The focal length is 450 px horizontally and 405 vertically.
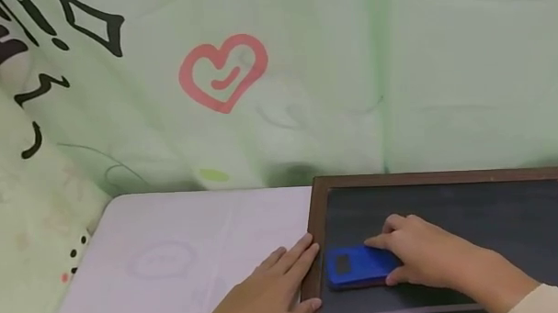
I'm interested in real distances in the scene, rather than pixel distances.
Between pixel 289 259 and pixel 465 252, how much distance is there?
0.235 metres

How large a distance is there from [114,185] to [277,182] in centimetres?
28.2

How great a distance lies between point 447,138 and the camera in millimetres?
597

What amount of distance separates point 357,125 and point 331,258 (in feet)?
0.661

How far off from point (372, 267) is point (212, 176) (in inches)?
11.19

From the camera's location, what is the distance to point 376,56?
51.2 cm

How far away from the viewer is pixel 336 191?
68.0 cm

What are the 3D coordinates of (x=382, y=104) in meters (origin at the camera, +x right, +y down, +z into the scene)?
(0.134, -0.076, 0.571)

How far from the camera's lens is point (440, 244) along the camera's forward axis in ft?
1.497

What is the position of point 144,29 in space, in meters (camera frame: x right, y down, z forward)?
(-0.134, -0.147, 0.503)

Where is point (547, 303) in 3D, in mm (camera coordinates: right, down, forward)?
(238, 148, 365)

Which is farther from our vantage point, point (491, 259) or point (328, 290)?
point (328, 290)

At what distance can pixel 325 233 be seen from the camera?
0.626 meters

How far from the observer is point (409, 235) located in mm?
491

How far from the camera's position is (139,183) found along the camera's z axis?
846 millimetres

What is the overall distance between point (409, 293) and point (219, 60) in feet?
1.291

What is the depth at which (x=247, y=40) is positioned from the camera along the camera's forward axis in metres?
0.568

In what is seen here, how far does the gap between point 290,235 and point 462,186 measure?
0.882ft

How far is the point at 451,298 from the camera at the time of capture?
51.2 cm
